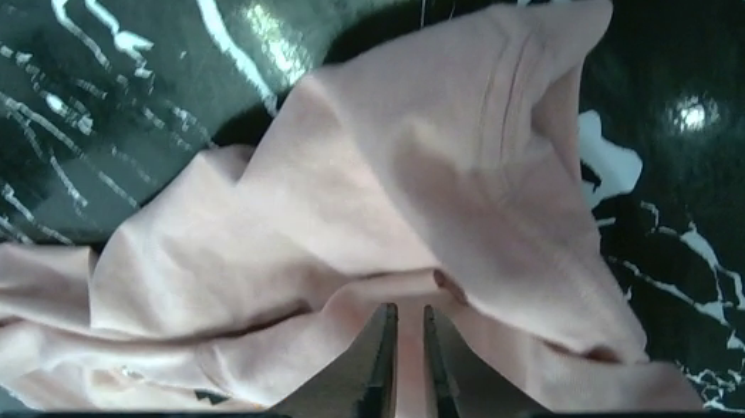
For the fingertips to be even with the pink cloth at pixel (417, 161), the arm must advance 2 cm.
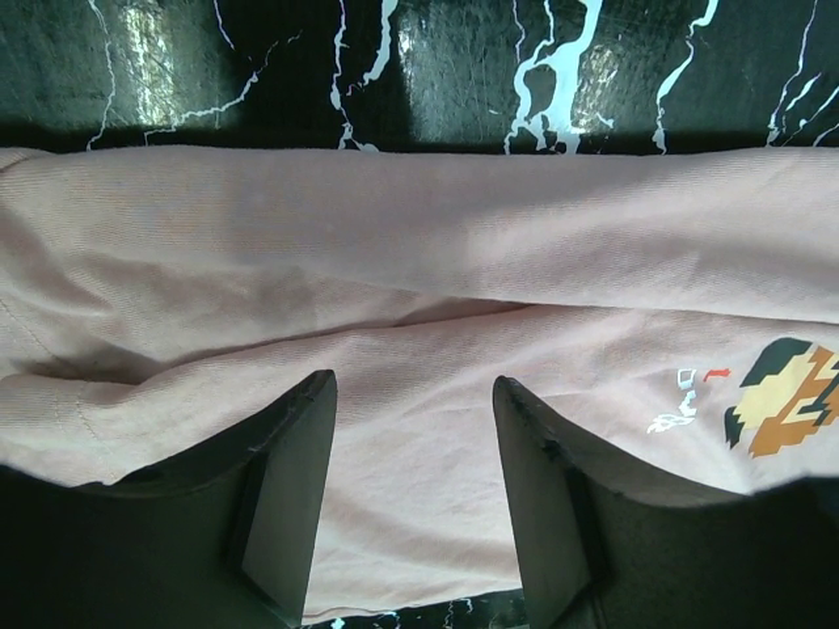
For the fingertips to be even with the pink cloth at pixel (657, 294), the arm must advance 3 cm.
